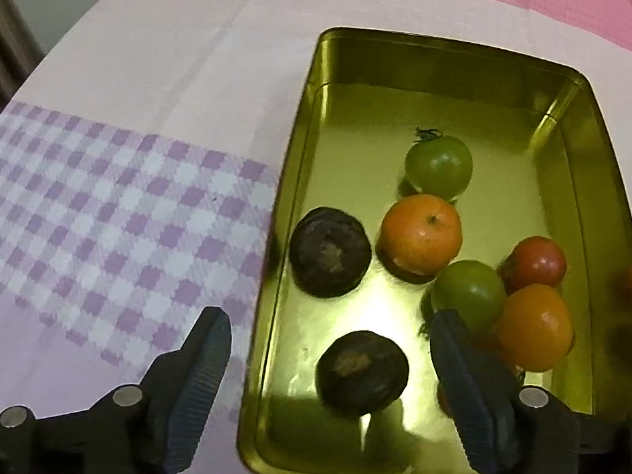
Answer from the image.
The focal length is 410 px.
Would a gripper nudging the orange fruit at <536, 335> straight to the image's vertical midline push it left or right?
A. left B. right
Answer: A
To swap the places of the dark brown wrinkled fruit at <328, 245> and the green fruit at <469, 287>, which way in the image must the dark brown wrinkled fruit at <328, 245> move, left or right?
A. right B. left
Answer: A
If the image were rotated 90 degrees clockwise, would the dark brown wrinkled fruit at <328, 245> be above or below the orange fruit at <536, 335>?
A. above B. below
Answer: A
